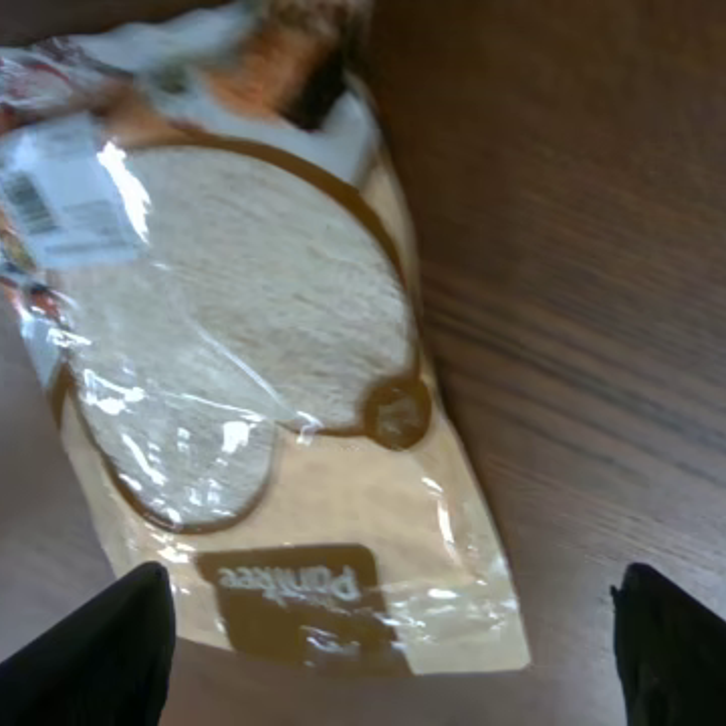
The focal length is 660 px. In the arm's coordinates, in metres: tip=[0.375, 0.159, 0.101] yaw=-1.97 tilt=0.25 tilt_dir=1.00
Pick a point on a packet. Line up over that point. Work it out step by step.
Packet: pixel (277, 472)
Going straight down, the gripper lands at: (478, 345)
Offset right in the picture ≈ -0.062 m
Offset up in the picture ≈ -0.047 m
Picture right, in the arm's axes = (cos(yaw), sin(yaw)) = (cos(-1.97), sin(-1.97)) = (-0.389, -0.921)
Picture up, in the arm's axes = (-sin(yaw), cos(yaw)) = (0.921, -0.389)
Move = offset right × picture right + offset up × picture up = -0.062 × (-0.389, -0.921) + (-0.047) × (0.921, -0.389) = (-0.019, 0.075) m
Target = tip + move = (0.375, 0.159) + (-0.019, 0.075) = (0.356, 0.234) m
Length of the move = √((-0.019)² + 0.075²) = 0.077 m
Lined up before the move (within 0.02 m)? 0.077 ≥ 0.02, so no
